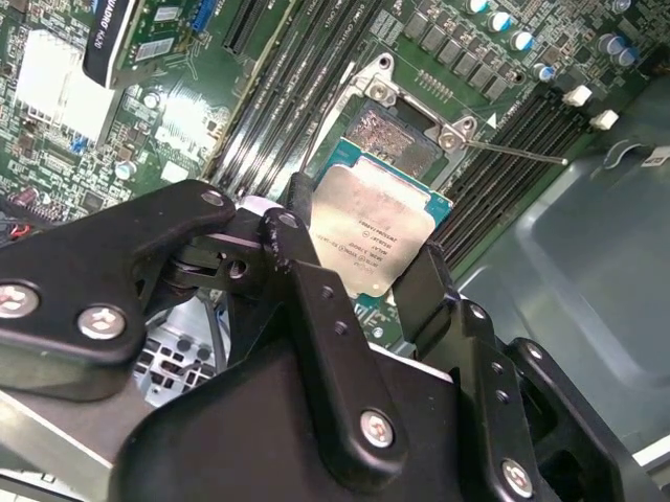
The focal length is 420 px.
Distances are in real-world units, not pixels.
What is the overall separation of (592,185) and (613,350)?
98mm

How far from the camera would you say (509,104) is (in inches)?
8.61

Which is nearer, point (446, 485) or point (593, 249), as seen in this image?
point (446, 485)

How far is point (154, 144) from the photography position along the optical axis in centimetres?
23.5

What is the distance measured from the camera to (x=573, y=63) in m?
0.208

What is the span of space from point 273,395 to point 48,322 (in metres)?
0.034

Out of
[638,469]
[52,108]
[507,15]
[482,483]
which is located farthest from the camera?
[52,108]

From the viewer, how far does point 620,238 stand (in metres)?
0.187

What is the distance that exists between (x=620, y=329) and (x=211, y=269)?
16.0cm

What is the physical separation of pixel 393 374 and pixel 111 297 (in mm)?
54

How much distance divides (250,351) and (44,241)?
0.046 metres

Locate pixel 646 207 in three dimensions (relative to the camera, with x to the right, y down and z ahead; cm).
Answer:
(14.0, -1.8, 18.3)

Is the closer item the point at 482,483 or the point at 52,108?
the point at 482,483

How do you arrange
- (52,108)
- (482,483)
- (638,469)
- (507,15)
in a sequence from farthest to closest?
1. (52,108)
2. (507,15)
3. (638,469)
4. (482,483)

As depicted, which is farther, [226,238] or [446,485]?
[226,238]

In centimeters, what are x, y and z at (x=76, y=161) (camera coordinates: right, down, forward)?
(-15.0, -5.1, 24.0)

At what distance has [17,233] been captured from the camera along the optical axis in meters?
0.255

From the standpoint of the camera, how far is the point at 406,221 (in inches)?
5.54

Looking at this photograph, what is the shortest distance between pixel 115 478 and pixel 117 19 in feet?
0.484

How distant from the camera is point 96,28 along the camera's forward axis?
0.143 m

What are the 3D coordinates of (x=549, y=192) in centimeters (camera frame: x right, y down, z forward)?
(12.7, -3.3, 24.2)

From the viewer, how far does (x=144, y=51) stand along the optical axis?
159 mm

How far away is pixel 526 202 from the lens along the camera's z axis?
24.7 centimetres
